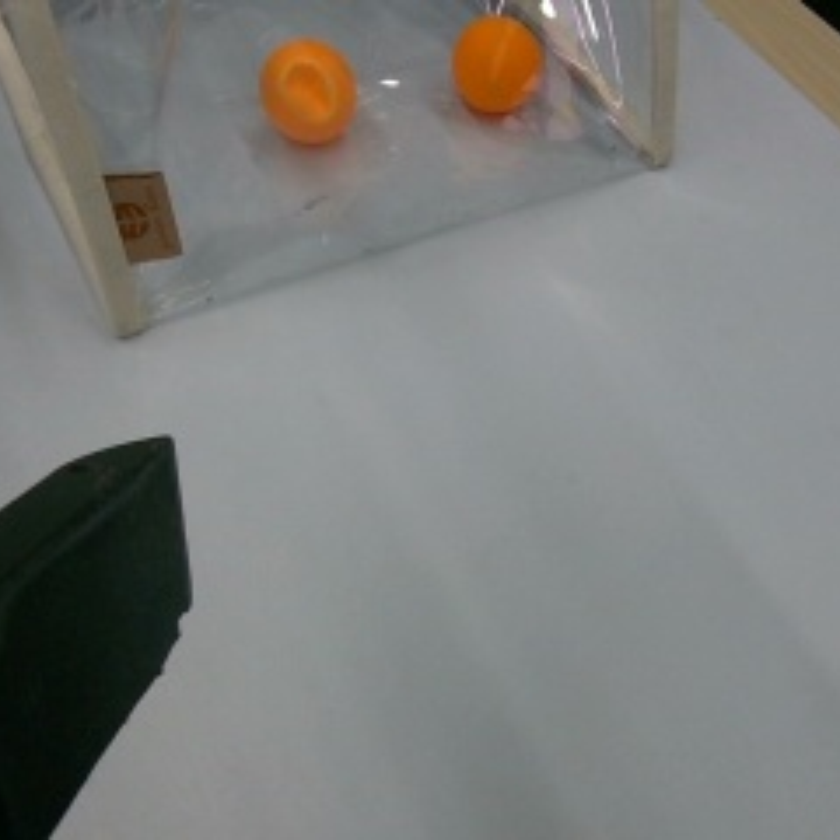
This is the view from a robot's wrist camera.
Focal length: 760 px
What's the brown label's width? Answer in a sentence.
The true width of the brown label is 0.7 inches.
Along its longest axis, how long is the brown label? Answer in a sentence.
In real life, the brown label is about 1.1 inches long.
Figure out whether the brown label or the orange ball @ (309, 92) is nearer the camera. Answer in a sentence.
Of the orange ball @ (309, 92) and the brown label, the one in front from the camera's view is the brown label.
